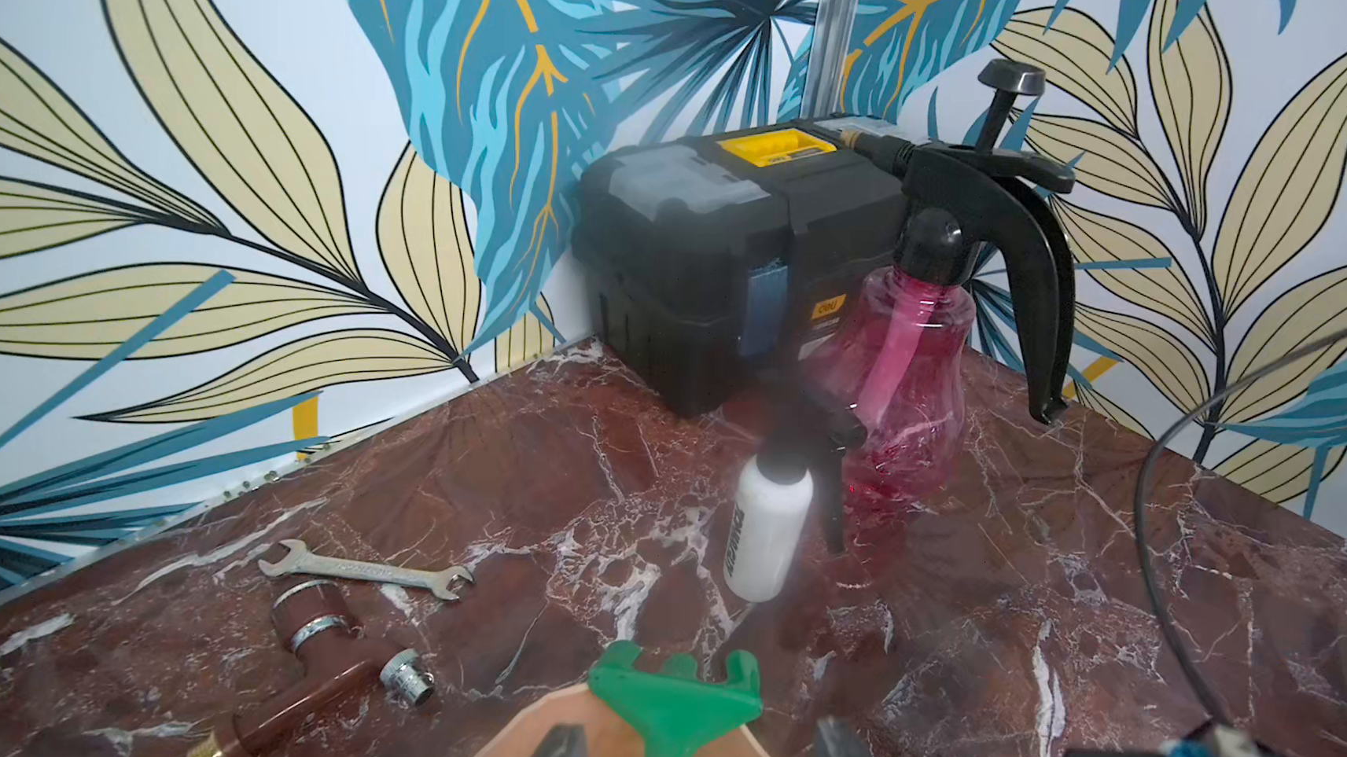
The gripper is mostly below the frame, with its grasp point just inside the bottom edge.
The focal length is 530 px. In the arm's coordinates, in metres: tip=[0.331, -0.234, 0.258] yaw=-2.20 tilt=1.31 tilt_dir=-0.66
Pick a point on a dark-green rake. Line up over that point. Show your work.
Dark-green rake: pixel (674, 708)
Going straight down, the gripper lands: below the image
Offset right in the image ≈ 0.002 m
Offset up in the image ≈ 0.056 m
Image right, in the arm's axes = (cos(yaw), sin(yaw)) = (cos(-2.20), sin(-2.20)) = (-0.589, -0.808)
Image up, in the arm's axes = (-sin(yaw), cos(yaw)) = (0.808, -0.589)
Move = offset right × image right + offset up × image up = 0.002 × (-0.589, -0.808) + 0.056 × (0.808, -0.589) = (0.044, -0.035) m
Target = tip + move = (0.331, -0.234) + (0.044, -0.035) = (0.375, -0.269) m
Distance to move = √(0.044² + (-0.035)²) = 0.056 m
Lined up to begin with (within 0.02 m)? 0.056 ≥ 0.02, so no
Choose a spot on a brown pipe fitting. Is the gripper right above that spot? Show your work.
Brown pipe fitting: pixel (303, 685)
Going straight down, the gripper lands: below the image
Offset right in the image ≈ -0.209 m
Offset up in the image ≈ 0.104 m
Image right, in the arm's axes = (cos(yaw), sin(yaw)) = (cos(-2.20), sin(-2.20)) = (-0.589, -0.808)
Image up, in the arm's axes = (-sin(yaw), cos(yaw)) = (0.808, -0.589)
Move = offset right × image right + offset up × image up = -0.209 × (-0.589, -0.808) + 0.104 × (0.808, -0.589) = (0.207, 0.108) m
Target = tip + move = (0.331, -0.234) + (0.207, 0.108) = (0.538, -0.126) m
Distance to move = √(0.207² + 0.108²) = 0.233 m
Lined up (within 0.02 m)? 0.233 ≥ 0.02, so no
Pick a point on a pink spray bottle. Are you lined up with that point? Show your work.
Pink spray bottle: pixel (907, 366)
Going straight down, the gripper lands: below the image
Offset right in the image ≈ 0.162 m
Offset up in the image ≈ 0.280 m
Image right, in the arm's axes = (cos(yaw), sin(yaw)) = (cos(-2.20), sin(-2.20)) = (-0.589, -0.808)
Image up, in the arm's axes = (-sin(yaw), cos(yaw)) = (0.808, -0.589)
Move = offset right × image right + offset up × image up = 0.162 × (-0.589, -0.808) + 0.280 × (0.808, -0.589) = (0.131, -0.296) m
Target = tip + move = (0.331, -0.234) + (0.131, -0.296) = (0.462, -0.530) m
Distance to move = √(0.131² + (-0.296)²) = 0.324 m
Lined up (within 0.02 m)? 0.324 ≥ 0.02, so no
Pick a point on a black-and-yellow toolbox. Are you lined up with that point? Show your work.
Black-and-yellow toolbox: pixel (679, 260)
Going straight down, the gripper lands: below the image
Offset right in the image ≈ -0.005 m
Offset up in the image ≈ 0.366 m
Image right, in the arm's axes = (cos(yaw), sin(yaw)) = (cos(-2.20), sin(-2.20)) = (-0.589, -0.808)
Image up, in the arm's axes = (-sin(yaw), cos(yaw)) = (0.808, -0.589)
Move = offset right × image right + offset up × image up = -0.005 × (-0.589, -0.808) + 0.366 × (0.808, -0.589) = (0.299, -0.212) m
Target = tip + move = (0.331, -0.234) + (0.299, -0.212) = (0.630, -0.446) m
Distance to move = √(0.299² + (-0.212)²) = 0.367 m
Lined up (within 0.02 m)? 0.367 ≥ 0.02, so no
